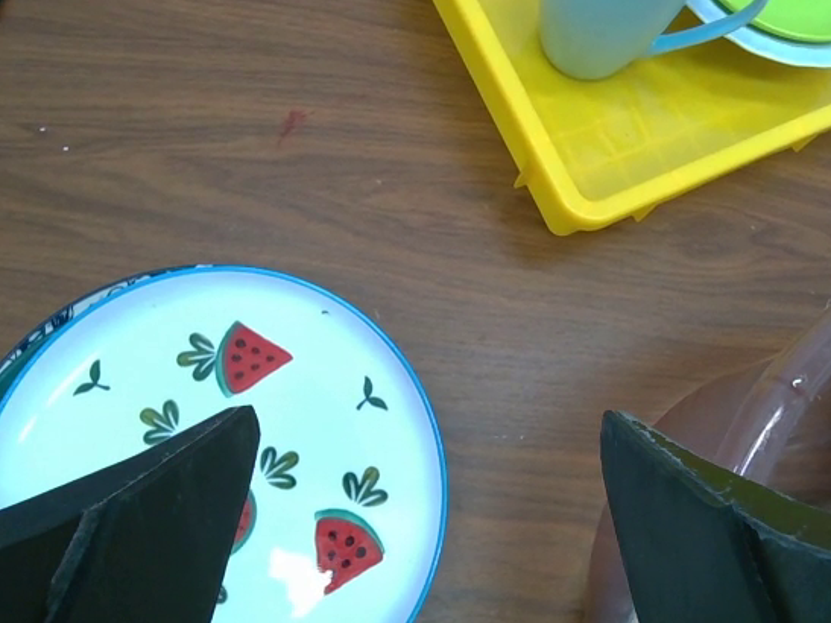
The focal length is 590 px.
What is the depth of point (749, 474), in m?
0.17
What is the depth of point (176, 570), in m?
0.10
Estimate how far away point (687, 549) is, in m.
0.09
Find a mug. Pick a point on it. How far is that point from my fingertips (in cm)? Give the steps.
Where the fingertips would meet: at (426, 425), depth ≈ 14.8 cm
Mug: at (606, 6), depth ≈ 30.4 cm
Ahead = object depth − fingertip depth = 30.4 − 14.8 = 15.6 cm
Right of the fingertips ≈ 8.4 cm
Down from the fingertips ≈ -19.0 cm
Straight-line distance = √(ahead² + right² + down²) = √(15.6² + 8.4² + (-19.0)²) = 26.0 cm
